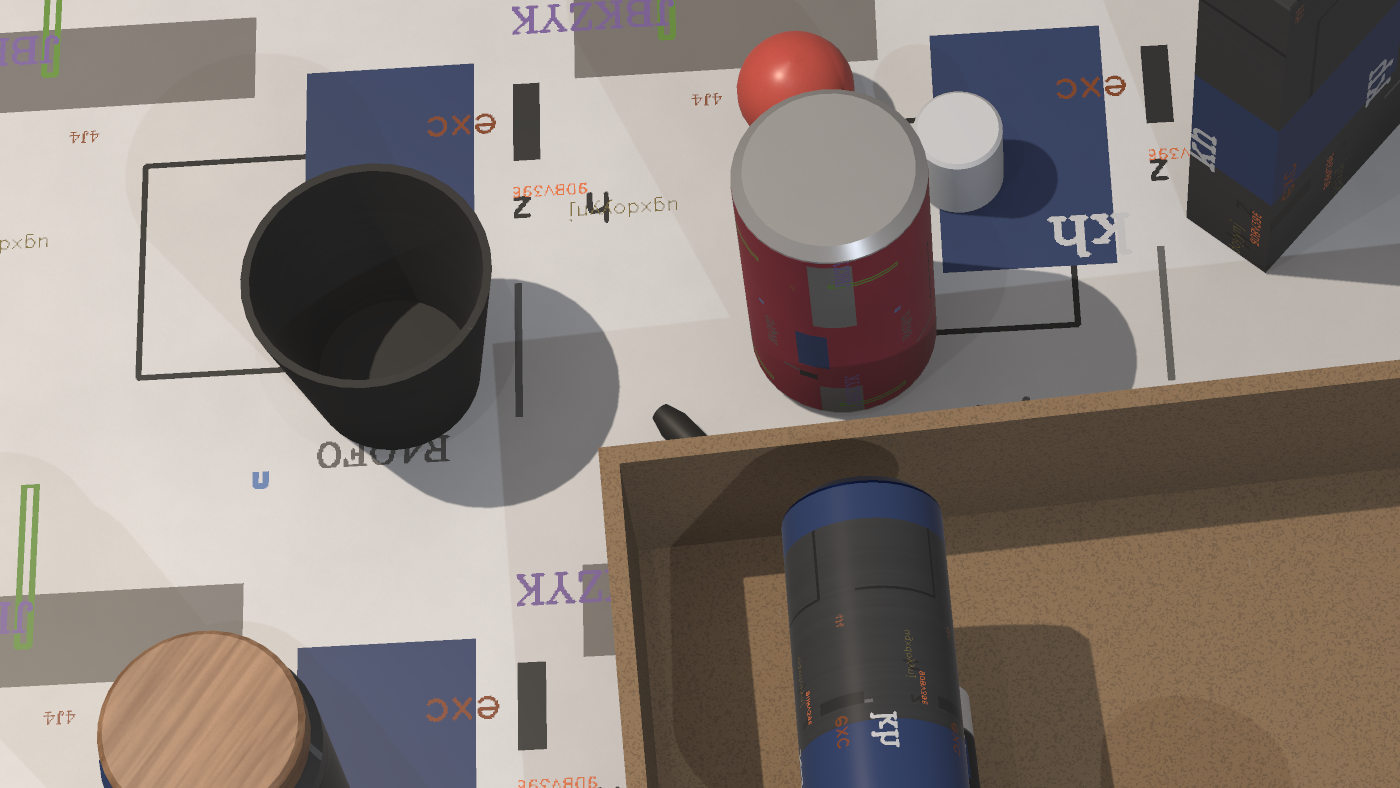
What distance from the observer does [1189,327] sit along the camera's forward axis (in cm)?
152.6

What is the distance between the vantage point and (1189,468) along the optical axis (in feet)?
4.852

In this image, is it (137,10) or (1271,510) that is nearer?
(1271,510)

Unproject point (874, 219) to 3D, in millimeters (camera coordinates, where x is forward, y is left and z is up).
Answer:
(1416, -58, 58)

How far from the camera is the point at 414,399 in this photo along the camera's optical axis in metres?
1.478

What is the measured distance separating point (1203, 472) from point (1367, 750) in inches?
4.40

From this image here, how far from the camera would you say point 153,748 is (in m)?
1.347

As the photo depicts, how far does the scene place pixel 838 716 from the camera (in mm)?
1354

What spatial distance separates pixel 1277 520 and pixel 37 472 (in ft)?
1.443

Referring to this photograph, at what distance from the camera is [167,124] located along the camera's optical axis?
5.232ft

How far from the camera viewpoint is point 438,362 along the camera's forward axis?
145.6 cm

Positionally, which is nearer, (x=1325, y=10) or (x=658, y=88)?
(x=1325, y=10)

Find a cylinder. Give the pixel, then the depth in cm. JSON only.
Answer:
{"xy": [961, 150], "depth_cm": 152.5}

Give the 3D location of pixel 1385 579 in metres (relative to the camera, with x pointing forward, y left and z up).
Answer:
(1.475, -0.236, -0.064)

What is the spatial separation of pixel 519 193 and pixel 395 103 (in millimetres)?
62

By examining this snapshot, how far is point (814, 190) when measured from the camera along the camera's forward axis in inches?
56.02

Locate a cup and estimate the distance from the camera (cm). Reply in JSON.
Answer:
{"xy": [373, 300], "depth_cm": 154.8}

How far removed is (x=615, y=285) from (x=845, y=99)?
151mm
